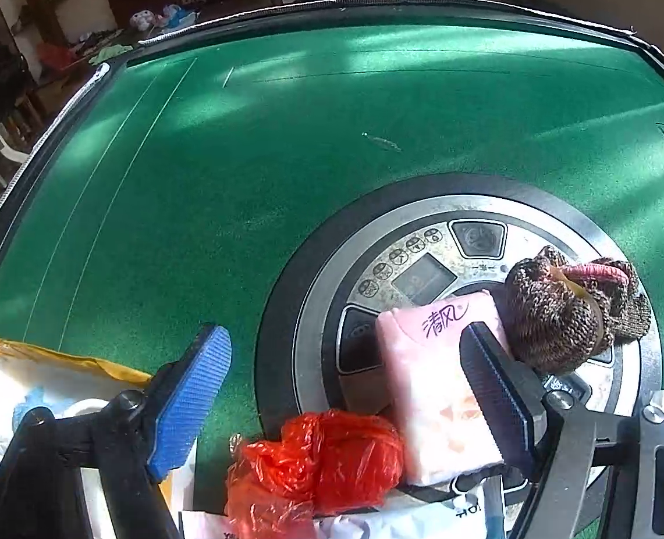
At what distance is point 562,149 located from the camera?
0.722ft

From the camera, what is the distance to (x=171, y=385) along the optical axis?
3.29 inches

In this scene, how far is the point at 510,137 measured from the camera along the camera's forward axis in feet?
0.757

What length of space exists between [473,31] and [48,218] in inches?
19.39

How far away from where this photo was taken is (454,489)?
0.127 m

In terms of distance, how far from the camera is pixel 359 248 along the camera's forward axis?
195mm

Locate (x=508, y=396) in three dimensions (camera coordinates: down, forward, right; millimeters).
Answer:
(32, 77, 43)

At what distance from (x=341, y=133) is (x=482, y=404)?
212mm

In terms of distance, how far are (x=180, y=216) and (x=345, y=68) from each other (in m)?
0.204

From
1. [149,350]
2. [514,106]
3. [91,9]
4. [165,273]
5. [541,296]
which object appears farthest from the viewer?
[91,9]

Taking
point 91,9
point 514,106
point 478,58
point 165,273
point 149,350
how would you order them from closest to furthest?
1. point 149,350
2. point 165,273
3. point 514,106
4. point 478,58
5. point 91,9

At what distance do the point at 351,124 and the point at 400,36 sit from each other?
0.179 meters

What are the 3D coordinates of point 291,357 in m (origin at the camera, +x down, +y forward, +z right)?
(0.042, 0.168, -0.019)

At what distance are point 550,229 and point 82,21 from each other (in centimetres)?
286.1

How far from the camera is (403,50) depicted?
31.1cm

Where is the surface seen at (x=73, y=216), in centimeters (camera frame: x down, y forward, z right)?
(-3.7, 24.0, -21.5)

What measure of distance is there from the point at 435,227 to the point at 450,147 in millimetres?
74

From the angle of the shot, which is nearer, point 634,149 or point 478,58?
point 634,149

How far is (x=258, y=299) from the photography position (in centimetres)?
18.6

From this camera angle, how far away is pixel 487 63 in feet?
0.951

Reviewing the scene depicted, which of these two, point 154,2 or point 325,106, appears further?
point 154,2

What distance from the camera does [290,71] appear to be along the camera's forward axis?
0.307 meters

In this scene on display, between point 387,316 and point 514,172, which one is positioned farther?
point 514,172
